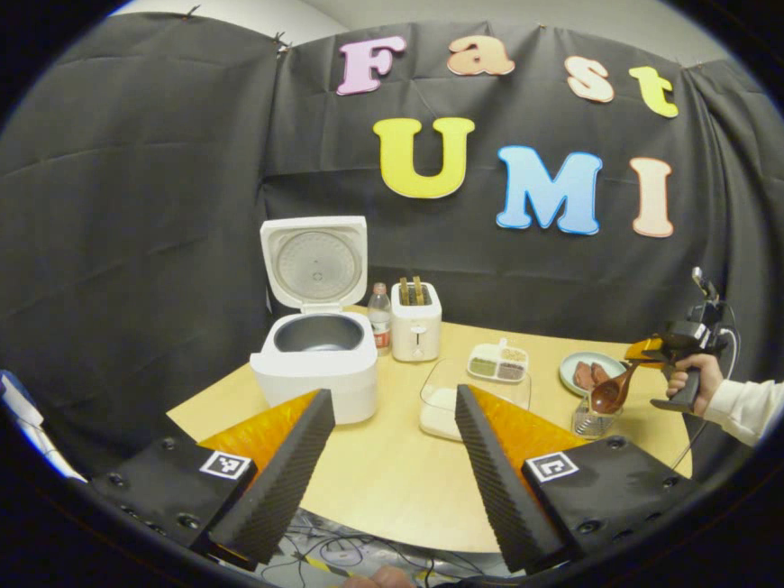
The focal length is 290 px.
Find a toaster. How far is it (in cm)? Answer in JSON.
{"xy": [415, 322], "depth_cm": 72.4}
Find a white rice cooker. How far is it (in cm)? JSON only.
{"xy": [316, 362], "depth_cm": 48.6}
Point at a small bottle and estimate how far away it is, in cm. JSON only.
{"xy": [380, 318], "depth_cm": 77.8}
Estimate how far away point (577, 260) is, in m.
0.854
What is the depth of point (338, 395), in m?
0.473
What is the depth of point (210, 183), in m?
0.885
